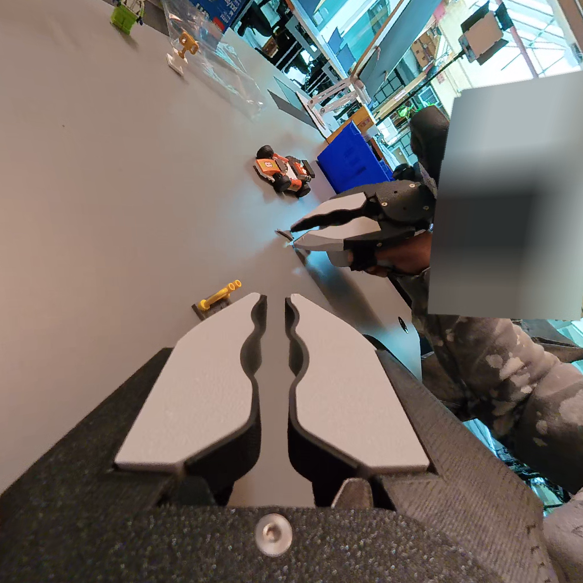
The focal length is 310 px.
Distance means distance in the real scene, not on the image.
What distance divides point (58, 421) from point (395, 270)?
346 millimetres

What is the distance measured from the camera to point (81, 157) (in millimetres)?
180

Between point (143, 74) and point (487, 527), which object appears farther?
point (143, 74)

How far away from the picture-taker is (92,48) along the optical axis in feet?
0.808

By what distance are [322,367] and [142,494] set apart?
5.2 centimetres

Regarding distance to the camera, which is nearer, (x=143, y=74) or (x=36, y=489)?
(x=36, y=489)

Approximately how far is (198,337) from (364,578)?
7.3 centimetres

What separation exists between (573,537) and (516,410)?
18.1cm

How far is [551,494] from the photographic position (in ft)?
10.048

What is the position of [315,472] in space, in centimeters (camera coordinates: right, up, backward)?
(0.6, -4.2, -6.9)

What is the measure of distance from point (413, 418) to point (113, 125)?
0.825 ft

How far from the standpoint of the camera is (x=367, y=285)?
1.731 feet

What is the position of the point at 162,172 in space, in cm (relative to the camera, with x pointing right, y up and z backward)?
(-9.5, 8.5, -23.4)

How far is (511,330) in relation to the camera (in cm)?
38.7

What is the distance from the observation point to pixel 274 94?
0.754m

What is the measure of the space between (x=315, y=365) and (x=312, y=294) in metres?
0.252

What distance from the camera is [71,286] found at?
136mm

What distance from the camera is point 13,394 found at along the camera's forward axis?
0.327 ft

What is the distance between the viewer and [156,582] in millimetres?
39

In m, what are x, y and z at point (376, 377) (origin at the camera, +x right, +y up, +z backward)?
(0.023, -0.024, -0.084)

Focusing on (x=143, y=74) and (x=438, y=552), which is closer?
(x=438, y=552)
